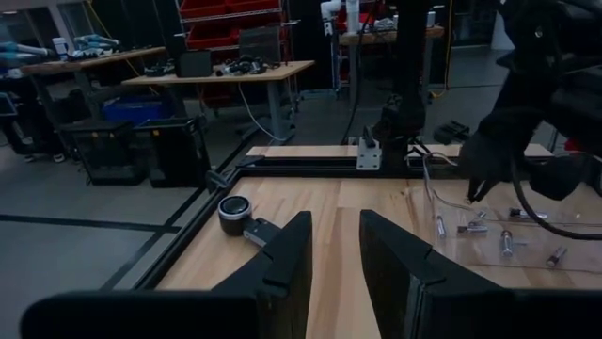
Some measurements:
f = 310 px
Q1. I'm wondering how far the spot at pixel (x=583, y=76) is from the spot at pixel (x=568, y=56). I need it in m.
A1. 0.03

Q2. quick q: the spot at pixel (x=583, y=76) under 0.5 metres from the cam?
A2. yes

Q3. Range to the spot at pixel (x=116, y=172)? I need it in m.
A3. 2.64

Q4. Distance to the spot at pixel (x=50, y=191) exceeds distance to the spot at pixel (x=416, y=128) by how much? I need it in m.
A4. 2.08

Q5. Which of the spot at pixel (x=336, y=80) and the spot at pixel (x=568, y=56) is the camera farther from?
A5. spot at pixel (x=336, y=80)

